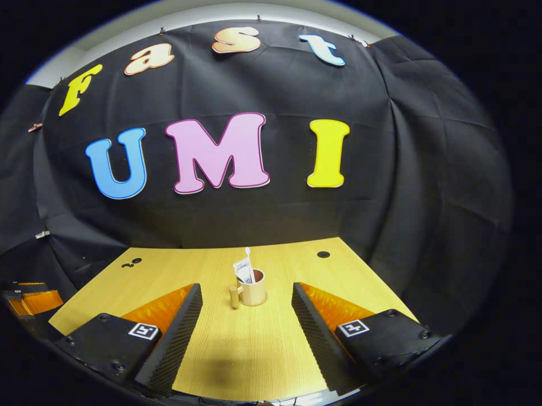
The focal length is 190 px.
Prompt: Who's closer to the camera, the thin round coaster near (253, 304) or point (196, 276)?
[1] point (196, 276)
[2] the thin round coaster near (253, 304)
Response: 2

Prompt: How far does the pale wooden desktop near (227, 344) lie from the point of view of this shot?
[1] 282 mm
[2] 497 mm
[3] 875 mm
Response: 1

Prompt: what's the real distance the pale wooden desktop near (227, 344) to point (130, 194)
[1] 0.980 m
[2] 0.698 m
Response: 2

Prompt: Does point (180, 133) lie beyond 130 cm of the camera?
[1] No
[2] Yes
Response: 1

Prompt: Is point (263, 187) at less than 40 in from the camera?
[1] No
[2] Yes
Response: 2

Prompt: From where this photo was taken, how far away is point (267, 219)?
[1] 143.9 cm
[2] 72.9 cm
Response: 2

